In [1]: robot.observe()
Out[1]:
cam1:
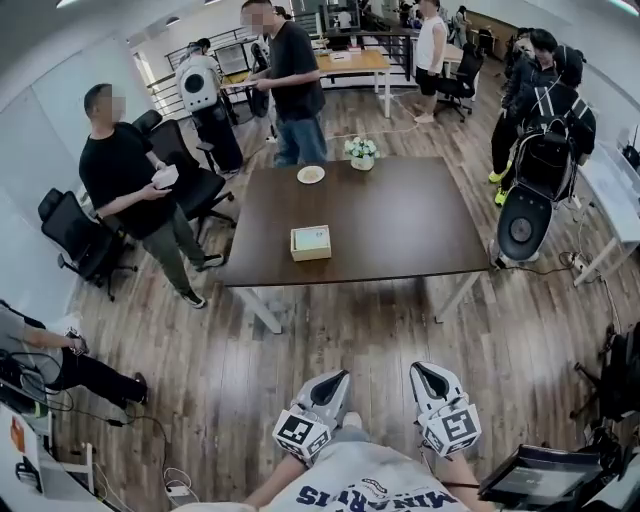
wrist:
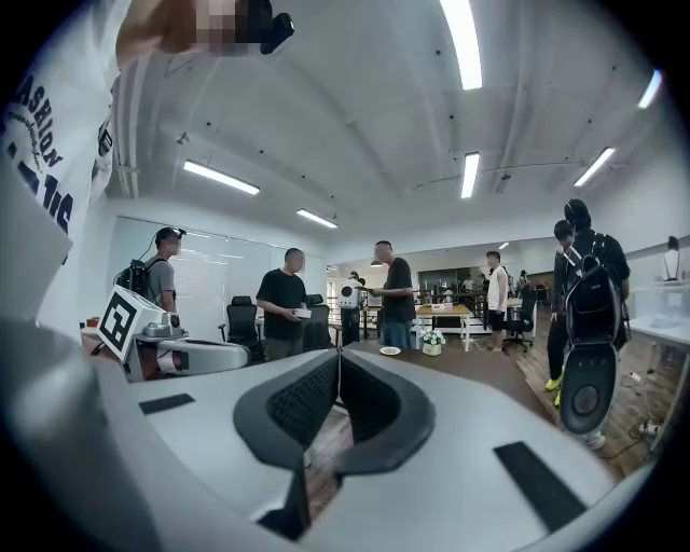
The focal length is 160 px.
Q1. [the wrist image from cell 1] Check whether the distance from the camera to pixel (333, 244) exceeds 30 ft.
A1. no

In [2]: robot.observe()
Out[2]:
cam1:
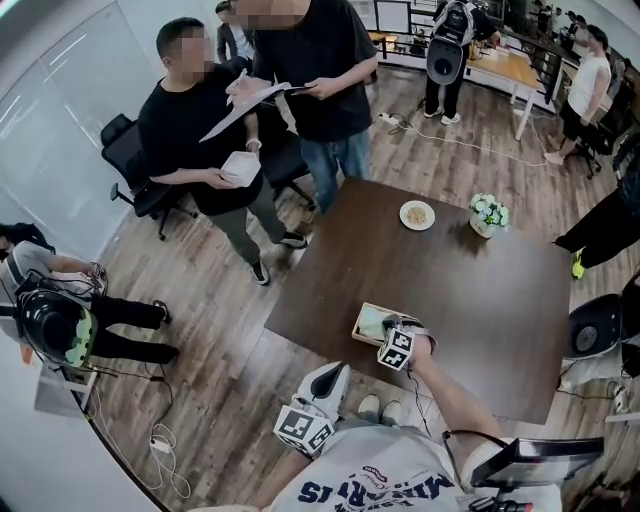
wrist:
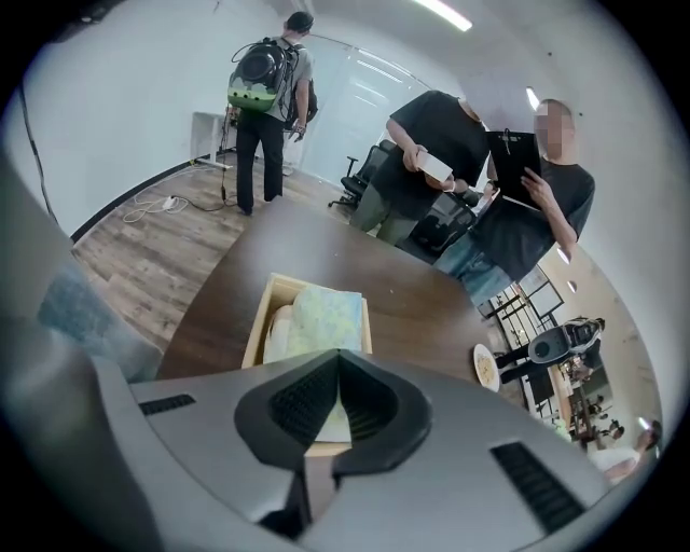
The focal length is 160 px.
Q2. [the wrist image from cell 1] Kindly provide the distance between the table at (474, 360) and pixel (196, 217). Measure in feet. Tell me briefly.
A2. 15.3 ft

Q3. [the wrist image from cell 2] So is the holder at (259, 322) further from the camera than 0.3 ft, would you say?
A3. yes

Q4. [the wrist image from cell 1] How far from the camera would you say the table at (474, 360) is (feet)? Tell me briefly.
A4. Estimated at 2.7 ft.

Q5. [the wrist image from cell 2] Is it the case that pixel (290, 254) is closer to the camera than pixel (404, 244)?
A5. yes

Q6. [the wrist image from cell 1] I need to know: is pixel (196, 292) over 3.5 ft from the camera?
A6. yes

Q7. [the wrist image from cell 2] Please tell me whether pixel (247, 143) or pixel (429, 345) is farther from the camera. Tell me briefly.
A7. Pixel (247, 143) is more distant.

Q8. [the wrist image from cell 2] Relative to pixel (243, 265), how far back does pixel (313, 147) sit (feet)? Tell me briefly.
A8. My estimate is 7.7 ft.

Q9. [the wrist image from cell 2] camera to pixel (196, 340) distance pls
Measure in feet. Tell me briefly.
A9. The depth is 0.5 ft.

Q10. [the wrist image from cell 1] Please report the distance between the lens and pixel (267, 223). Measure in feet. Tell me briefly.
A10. Approximately 12.9 ft.

